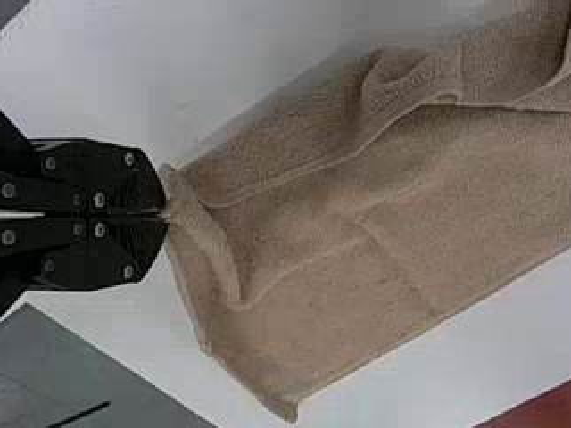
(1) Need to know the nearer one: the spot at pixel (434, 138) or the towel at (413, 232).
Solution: spot at pixel (434, 138)
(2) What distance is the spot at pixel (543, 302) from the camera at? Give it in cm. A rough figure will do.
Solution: 38
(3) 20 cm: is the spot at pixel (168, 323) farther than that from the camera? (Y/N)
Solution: Y.
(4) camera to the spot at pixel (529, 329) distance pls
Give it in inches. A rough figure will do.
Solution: 16
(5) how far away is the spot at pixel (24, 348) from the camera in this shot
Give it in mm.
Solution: 1503
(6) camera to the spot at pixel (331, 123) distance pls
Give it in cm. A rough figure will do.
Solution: 27
